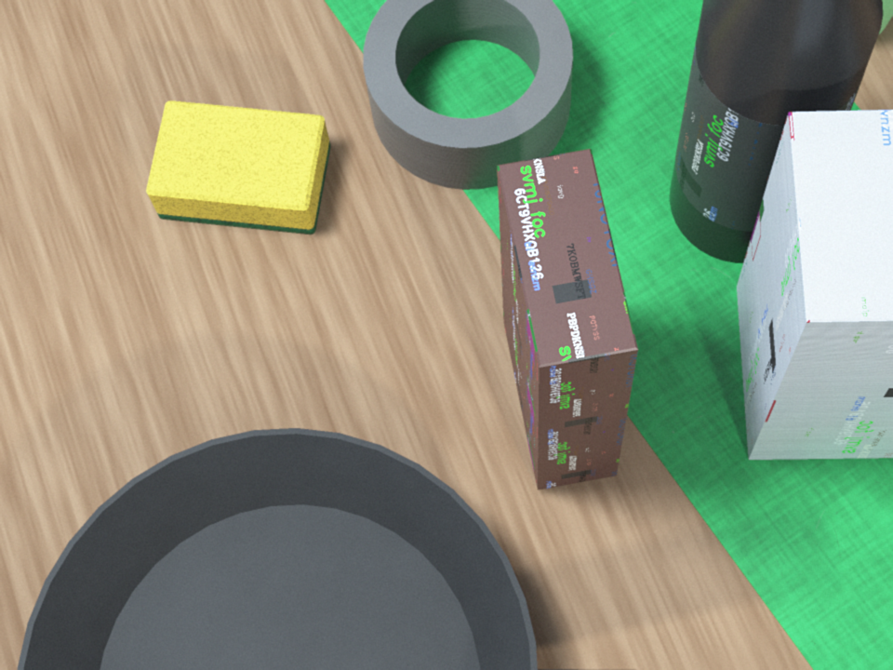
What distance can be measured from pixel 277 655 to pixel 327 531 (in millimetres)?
65

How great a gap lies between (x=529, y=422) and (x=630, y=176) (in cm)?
17.1

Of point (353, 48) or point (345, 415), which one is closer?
point (345, 415)

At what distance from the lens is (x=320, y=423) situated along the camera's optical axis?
84.0 cm

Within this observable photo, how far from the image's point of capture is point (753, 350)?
79.4 cm

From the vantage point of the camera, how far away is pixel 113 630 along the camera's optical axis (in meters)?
0.802

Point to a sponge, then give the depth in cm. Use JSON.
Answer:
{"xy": [239, 167], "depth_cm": 85.8}

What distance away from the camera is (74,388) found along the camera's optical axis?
853mm

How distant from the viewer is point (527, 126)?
0.841 meters

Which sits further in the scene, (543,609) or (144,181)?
(144,181)

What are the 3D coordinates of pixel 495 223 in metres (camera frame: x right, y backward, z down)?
(0.026, -0.874, -0.059)

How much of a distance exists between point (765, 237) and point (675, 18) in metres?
0.210

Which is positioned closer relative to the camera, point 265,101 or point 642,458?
point 642,458

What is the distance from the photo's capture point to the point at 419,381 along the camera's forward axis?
845 mm

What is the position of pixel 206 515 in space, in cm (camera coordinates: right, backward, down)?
(-11.9, -81.4, 8.9)

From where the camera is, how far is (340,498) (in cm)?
81.3

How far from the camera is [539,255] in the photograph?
0.670m

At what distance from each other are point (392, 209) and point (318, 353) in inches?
3.53
